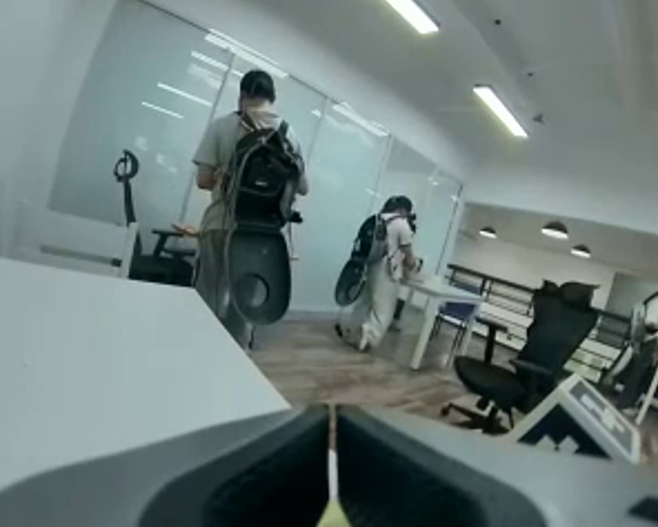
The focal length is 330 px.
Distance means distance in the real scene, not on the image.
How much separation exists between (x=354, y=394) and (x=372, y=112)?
2919mm

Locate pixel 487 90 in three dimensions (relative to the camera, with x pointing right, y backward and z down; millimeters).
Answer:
(1550, -2830, -1683)

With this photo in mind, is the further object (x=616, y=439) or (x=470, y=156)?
(x=470, y=156)

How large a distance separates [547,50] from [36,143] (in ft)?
15.430

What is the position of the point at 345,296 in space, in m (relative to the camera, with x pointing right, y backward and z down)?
(0.150, -3.015, 0.304)

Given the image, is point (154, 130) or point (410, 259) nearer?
point (154, 130)

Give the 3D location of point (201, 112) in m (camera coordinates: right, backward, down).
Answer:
(-1.039, -2.458, -1.211)

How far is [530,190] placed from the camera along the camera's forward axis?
4319 mm

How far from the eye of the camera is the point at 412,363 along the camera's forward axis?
2.968 m

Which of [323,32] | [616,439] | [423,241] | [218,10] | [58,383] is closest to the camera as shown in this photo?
[616,439]

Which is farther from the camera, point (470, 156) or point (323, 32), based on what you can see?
point (470, 156)

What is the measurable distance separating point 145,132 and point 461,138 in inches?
171.18

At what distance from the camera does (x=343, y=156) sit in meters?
3.439

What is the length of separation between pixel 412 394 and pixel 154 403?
2.339m

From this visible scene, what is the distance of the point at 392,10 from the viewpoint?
2.818 metres

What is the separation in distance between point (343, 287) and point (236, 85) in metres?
2.003

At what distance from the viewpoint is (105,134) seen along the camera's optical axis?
205.8 centimetres

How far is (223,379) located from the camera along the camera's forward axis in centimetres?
47.1

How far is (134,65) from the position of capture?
2029mm

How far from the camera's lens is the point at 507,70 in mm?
3200

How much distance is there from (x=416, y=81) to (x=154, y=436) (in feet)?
14.544

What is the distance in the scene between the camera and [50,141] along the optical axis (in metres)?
1.808

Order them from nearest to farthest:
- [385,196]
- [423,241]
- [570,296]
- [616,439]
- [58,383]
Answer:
[616,439]
[58,383]
[570,296]
[385,196]
[423,241]
